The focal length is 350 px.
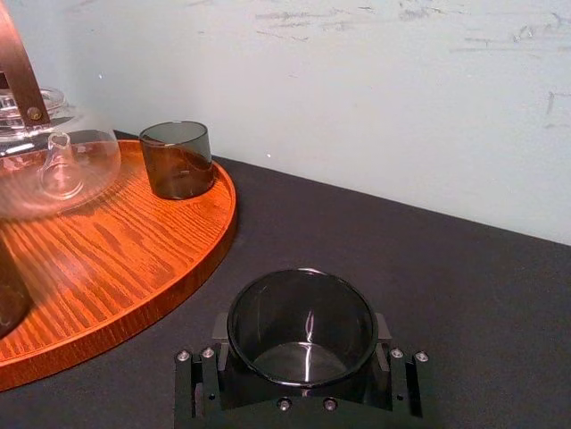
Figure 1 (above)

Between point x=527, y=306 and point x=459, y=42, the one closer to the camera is point x=527, y=306.
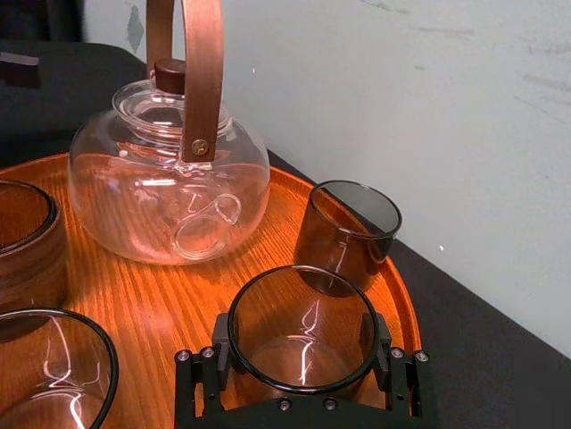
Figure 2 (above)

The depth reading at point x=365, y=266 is 24.3 centimeters.
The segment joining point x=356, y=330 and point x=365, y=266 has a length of 7.2 centimeters.
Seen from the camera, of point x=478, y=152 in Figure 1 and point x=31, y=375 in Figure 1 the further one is point x=478, y=152 in Figure 1.
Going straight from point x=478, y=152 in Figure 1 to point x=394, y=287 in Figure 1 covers 14.9 centimeters.
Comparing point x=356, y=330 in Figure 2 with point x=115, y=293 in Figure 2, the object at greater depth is point x=115, y=293 in Figure 2.
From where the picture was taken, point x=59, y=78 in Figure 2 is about 50.2 centimeters away.
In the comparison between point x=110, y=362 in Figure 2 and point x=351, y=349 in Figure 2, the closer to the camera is point x=110, y=362 in Figure 2.
